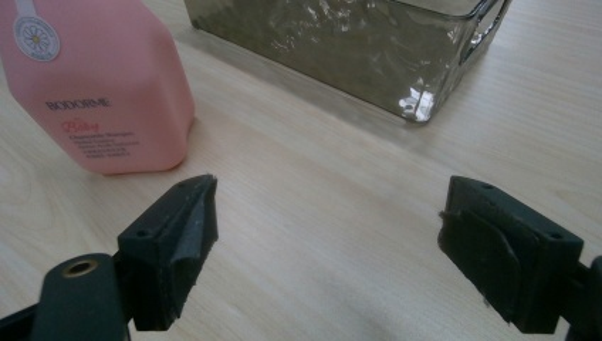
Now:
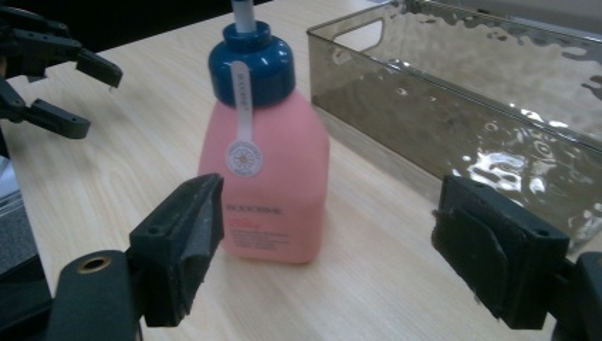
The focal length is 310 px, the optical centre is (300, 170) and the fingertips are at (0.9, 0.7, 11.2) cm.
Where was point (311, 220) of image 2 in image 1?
[151, 111]
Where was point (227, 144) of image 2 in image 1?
[12, 22]
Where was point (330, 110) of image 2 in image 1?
[210, 30]
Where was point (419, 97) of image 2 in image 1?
out of view
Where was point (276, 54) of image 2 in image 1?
out of view
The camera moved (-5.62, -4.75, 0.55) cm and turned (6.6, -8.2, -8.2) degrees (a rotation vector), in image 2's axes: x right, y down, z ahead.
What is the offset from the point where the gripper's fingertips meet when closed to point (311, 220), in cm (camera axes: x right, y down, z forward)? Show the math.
Match in image 1: (151, 111)
Lens distortion: small
Without the rotation = (151, 111) rotated by (-6.6, 8.2, 8.2) degrees = (211, 133)
Disparity in x = 211 - 311 = -100 px
Pixels from centre = 211 - 300 = -89 px
Depth = (focal length * move right - pixels from centre * move ahead) / disparity = (310 * (-5.62) - (-89) * 0.55) / (-100) = (-1742.2 - (-48.95)) / (-100) = -1693.25 / (-100) = 16.9 cm
Right of the camera = (x - centre x) * depth / focal length = (311 - 300) * 16.9 / 310 = 0.6 cm
Down from the camera = (y - centre y) * depth / focal length = (220 - 170) * 16.9 / 310 = 2.7 cm
From the fingertips = (right, down, depth) - fingertips = (0.6, 2.7, 16.9) - (0.9, 0.7, 11.2) = (-0.3, 2.0, 5.7) cm
Between the fingers? no
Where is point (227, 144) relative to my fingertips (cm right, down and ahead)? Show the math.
Match in image 1: (12, 22)
Lens distortion: small
Without the rotation = (12, 22) rotated by (-6.6, 8.2, 8.2) degrees = (114, 46)
Disparity in x = 114 - 227 = -113 px
Pixels from centre = 114 - 300 = -186 px
Depth = (focal length * move right - pixels from centre * move ahead) / disparity = (310 * (-5.62) - (-186) * 0.55) / (-113) = (-1742.2 - (-102.3)) / (-113) = -1639.9 / (-113) = 14.5 cm
Right of the camera = (x - centre x) * depth / focal length = (227 - 300) * 14.5 / 310 = -3.4 cm
Down from the camera = (y - centre y) * depth / focal length = (144 - 170) * 14.5 / 310 = -1.2 cm
From the fingertips = (right, down, depth) - fingertips = (-3.4, -1.2, 14.5) - (0.9, 0.7, 11.2) = (-4.3, -1.9, 3.3) cm
Between the fingers? no
